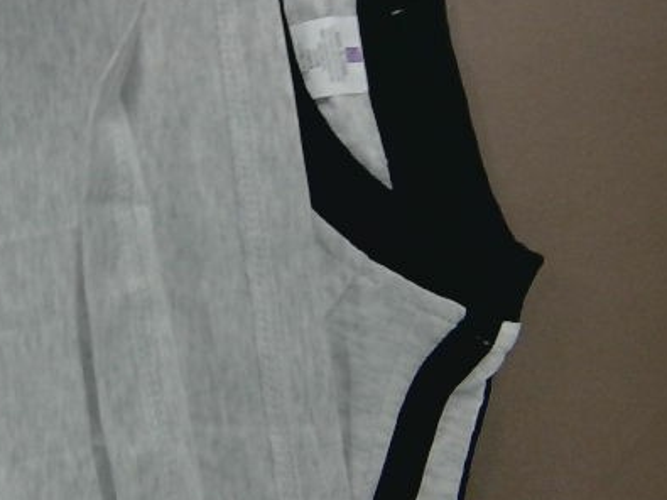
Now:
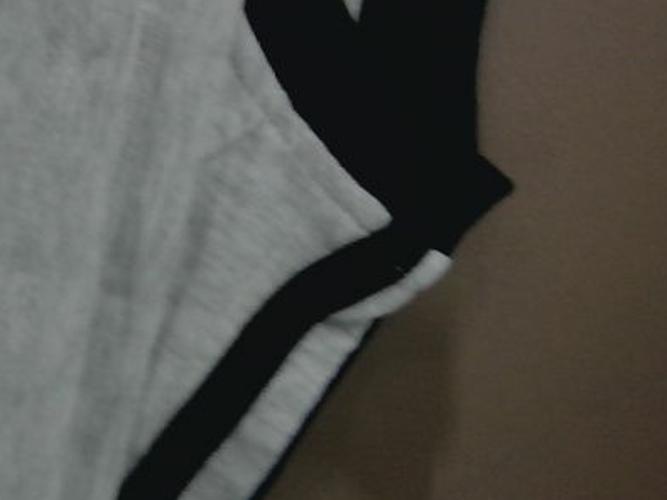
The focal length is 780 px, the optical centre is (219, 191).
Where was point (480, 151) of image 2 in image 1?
[513, 236]
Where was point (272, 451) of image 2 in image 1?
[452, 495]
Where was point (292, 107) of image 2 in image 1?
[370, 259]
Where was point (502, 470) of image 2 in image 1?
[631, 452]
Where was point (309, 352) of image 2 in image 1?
[452, 418]
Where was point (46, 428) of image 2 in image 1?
out of view
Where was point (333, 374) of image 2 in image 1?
[473, 428]
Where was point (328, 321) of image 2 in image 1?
[456, 393]
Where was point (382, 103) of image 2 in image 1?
[429, 231]
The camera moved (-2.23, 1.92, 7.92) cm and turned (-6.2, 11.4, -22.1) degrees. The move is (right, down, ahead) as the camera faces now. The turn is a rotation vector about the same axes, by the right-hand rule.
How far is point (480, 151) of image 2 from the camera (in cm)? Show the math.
Same point in image 1: (513, 236)
Lens distortion: small
With the camera's turn undone = (513, 236) rotated by (6.2, -11.4, 22.1) degrees = (328, 226)
Parallax in x = 328 - 480 = -152 px
Pixels from centre = 328 - 219 = 109 px
Depth = (focal length * move right - pixels from centre * move ahead) / parallax = (780 * (-2.23) - 109 * 7.92) / (-152) = (-1739.4 - 863.28) / (-152) = -2602.68 / (-152) = 17.1 cm
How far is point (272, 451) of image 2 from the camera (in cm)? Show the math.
Same point in image 1: (452, 495)
Lens distortion: small
With the camera's turn undone = (452, 495) rotated by (6.2, -11.4, 22.1) degrees = (182, 429)
Parallax in x = 182 - 272 = -90 px
Pixels from centre = 182 - 219 = -37 px
Depth = (focal length * move right - pixels from centre * move ahead) / parallax = (780 * (-2.23) - (-37) * 7.92) / (-90) = (-1739.4 - (-293.04)) / (-90) = -1446.36 / (-90) = 16.1 cm
